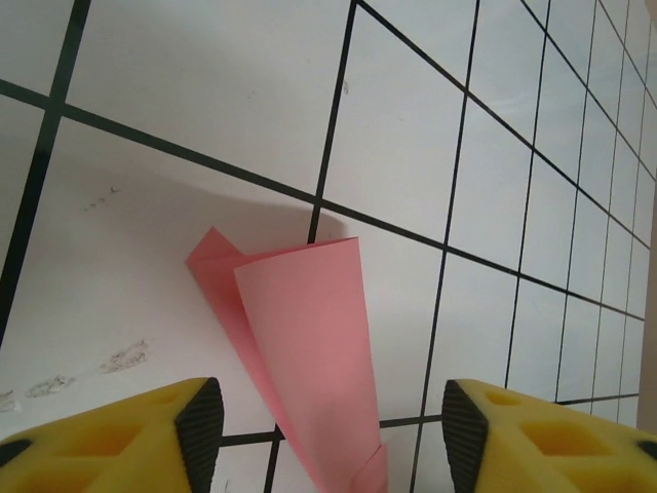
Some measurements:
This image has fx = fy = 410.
1. Relative to the hand, does the pink paper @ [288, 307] fall on the left or right?
Left
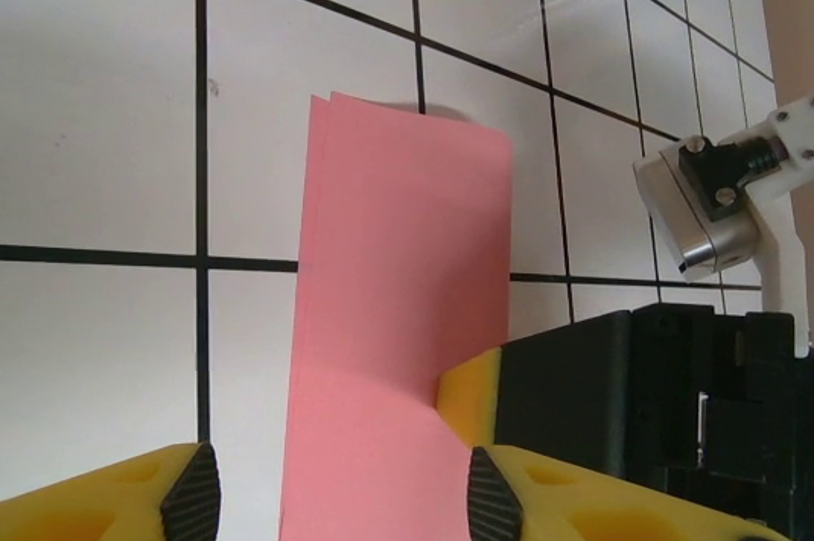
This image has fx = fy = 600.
2. Relative to the hand, does the pink paper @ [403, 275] fall on the left or right?
Right
